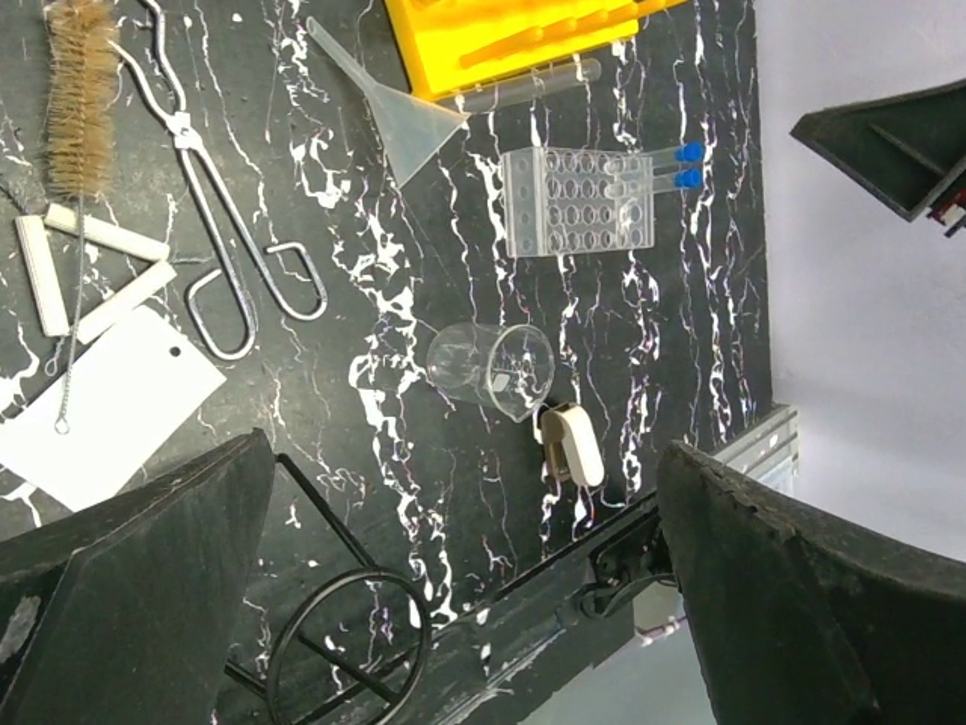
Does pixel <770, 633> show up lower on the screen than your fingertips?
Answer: Yes.
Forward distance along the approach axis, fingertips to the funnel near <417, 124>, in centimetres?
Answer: Around 28.7 cm.
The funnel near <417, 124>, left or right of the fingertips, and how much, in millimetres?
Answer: Left by 30 mm.
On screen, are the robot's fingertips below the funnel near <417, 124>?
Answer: Yes.
